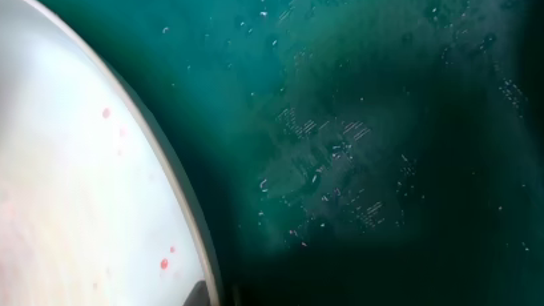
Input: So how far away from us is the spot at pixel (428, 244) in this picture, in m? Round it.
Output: Roughly 0.09 metres from the viewpoint.
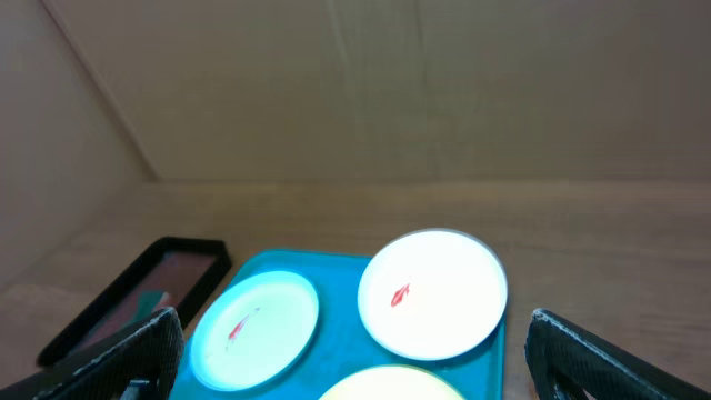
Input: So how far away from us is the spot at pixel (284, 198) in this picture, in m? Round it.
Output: Roughly 0.79 metres from the viewpoint.
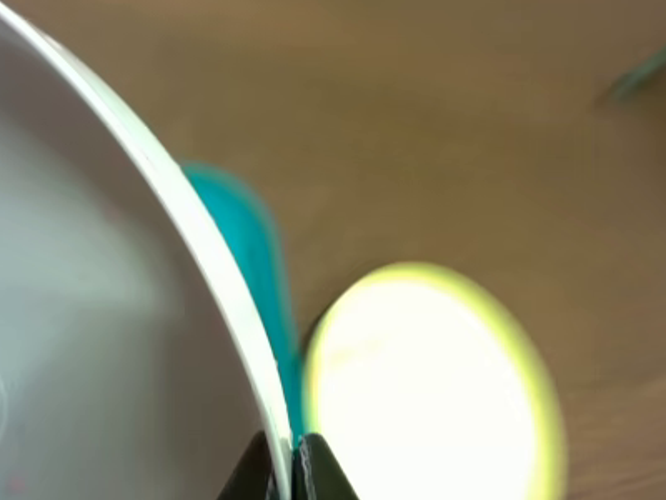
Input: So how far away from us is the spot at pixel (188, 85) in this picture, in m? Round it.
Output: Roughly 0.39 metres from the viewpoint.
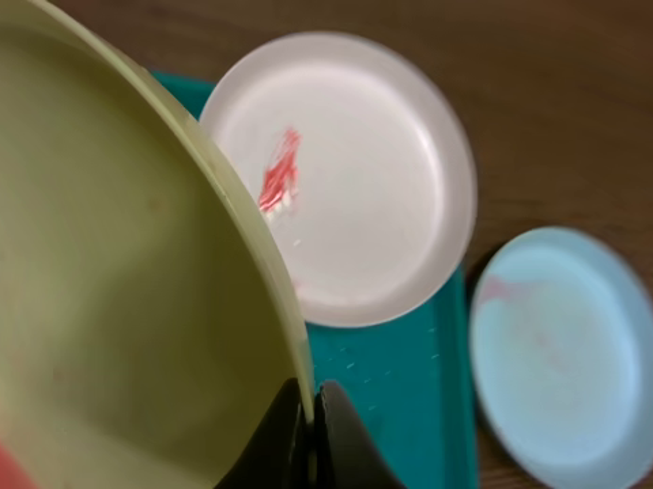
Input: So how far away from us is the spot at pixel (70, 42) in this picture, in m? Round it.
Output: Roughly 0.10 metres from the viewpoint.
